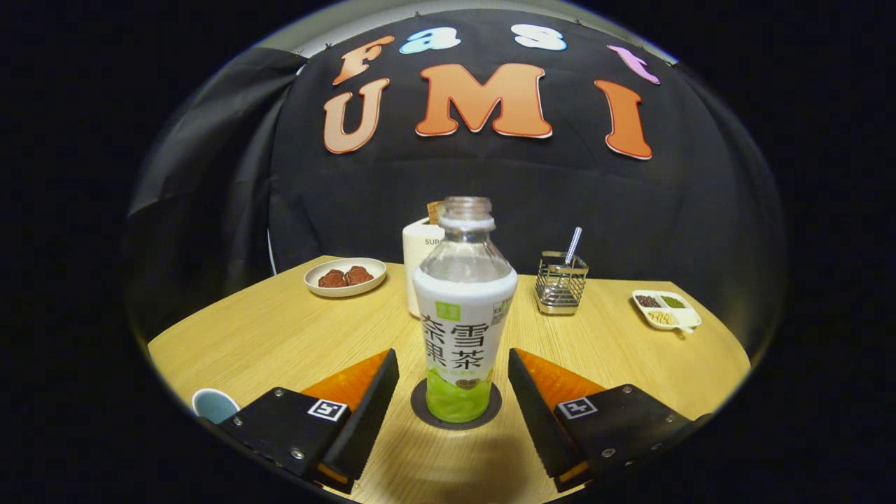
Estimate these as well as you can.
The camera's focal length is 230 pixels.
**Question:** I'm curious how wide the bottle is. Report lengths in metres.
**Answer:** 0.046 metres

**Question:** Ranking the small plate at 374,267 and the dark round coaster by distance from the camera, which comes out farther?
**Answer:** the small plate

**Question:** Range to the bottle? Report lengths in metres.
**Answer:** 0.105 metres

